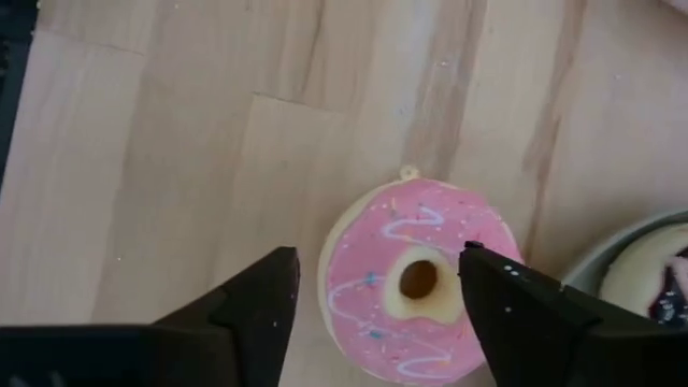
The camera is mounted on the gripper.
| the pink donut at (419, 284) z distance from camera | 13.3 centimeters |
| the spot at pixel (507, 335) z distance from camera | 7.6 centimeters |
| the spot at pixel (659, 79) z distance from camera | 16.3 centimeters |
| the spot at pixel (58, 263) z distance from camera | 14.0 centimeters |
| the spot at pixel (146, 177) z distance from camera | 14.2 centimeters |
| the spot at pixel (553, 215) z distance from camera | 16.0 centimeters |
